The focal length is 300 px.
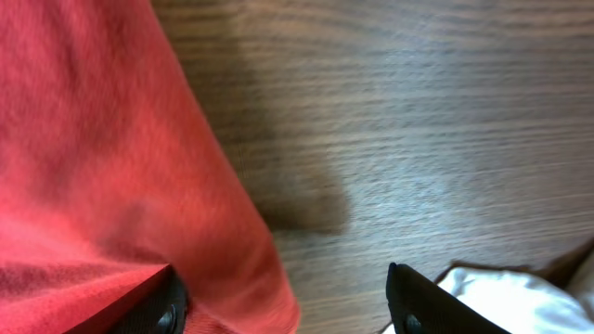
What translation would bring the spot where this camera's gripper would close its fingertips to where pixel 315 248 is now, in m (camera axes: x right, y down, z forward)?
(0.008, -0.005, 0.014)

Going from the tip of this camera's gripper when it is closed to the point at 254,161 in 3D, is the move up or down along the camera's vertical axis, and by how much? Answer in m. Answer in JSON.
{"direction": "up", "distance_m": 0.036}

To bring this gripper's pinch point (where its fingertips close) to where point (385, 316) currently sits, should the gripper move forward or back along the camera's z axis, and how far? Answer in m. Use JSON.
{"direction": "forward", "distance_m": 0.036}

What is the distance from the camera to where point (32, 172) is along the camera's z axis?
75 millimetres

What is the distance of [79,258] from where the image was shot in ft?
0.279

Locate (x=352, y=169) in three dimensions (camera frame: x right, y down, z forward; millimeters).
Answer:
(19, 1, 100)

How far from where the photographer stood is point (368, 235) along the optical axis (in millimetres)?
112

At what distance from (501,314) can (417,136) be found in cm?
9.7

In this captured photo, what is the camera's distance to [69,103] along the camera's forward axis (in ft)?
0.237

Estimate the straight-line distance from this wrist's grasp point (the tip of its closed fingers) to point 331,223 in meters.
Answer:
0.023

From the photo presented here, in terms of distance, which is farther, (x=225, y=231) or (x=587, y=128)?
(x=587, y=128)

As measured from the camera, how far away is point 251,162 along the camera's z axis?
3.60 inches

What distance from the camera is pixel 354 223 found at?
10.8 centimetres

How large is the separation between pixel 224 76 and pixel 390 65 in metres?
0.049

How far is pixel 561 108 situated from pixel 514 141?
0.021m

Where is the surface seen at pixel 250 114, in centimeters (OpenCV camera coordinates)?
(-1.3, -1.5, 8.6)

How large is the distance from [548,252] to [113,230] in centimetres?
18.1

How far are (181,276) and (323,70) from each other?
7.6 cm

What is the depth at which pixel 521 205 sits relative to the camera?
0.124 m

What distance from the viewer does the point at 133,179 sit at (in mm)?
81

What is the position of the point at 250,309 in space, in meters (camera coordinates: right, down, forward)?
(-0.016, 0.051, 0.107)

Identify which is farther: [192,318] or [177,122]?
[192,318]

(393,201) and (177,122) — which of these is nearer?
(177,122)

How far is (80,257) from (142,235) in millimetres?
18

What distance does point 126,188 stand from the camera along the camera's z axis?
81 millimetres
